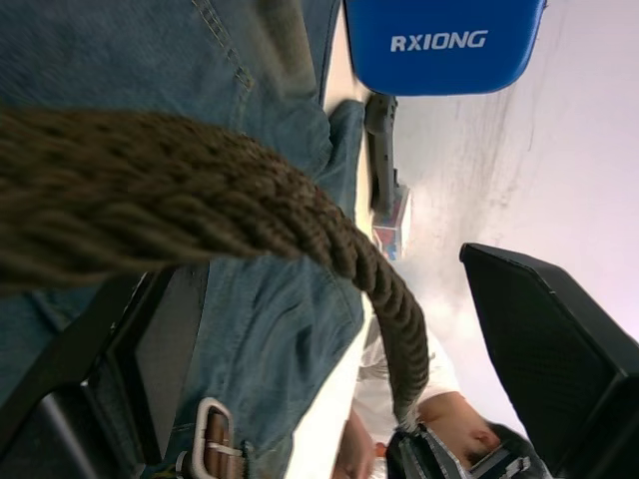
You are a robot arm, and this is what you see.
The distance from the camera to the point at (301, 68) is 0.230 m.
The distance from the camera to the point at (393, 329) is 0.091 m.
The distance from the camera to the point at (482, 152) is 0.692 m.
The distance from the camera to the point at (346, 342) is 0.402 m.
The distance from the camera to the point at (242, 330) is 0.223 m.
The distance from the camera to the point at (387, 162) is 0.427 m.
The point at (346, 342) and the point at (301, 68) are 0.271 m apart.
Looking through the camera, the point at (319, 125) is about 0.267 m away.
